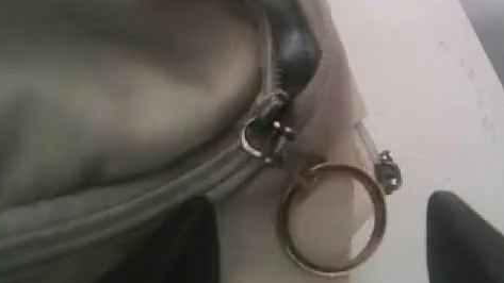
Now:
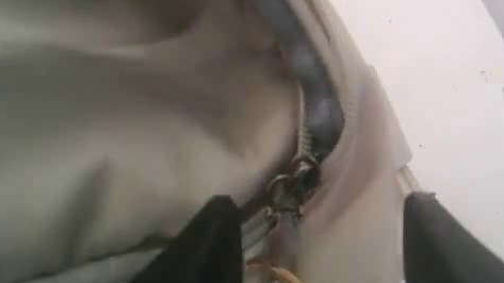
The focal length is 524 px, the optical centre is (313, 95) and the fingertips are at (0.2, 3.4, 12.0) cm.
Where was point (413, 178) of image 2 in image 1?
[367, 133]
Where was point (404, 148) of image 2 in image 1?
[360, 108]
